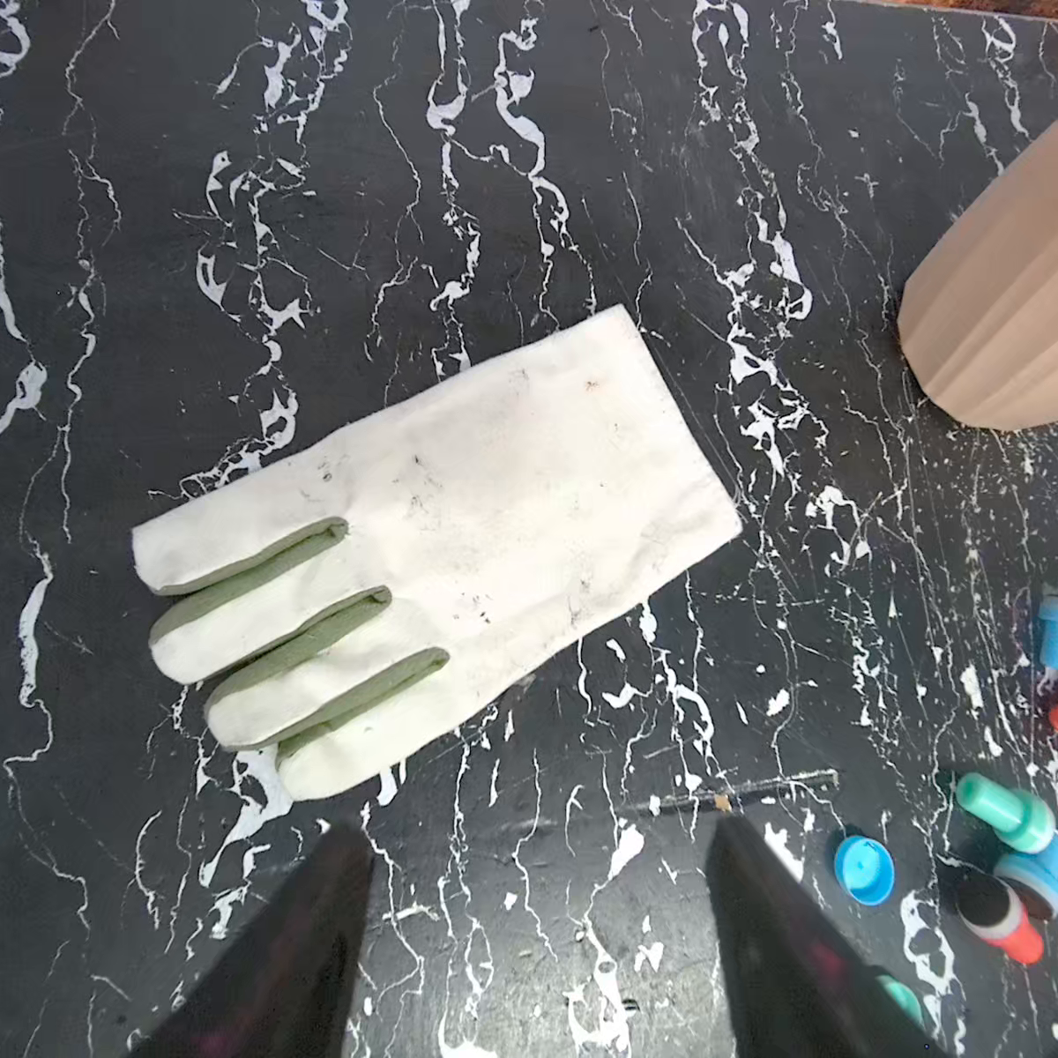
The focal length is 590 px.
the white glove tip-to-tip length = 247 mm
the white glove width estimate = 134 mm
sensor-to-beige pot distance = 260 mm
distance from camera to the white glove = 277 mm
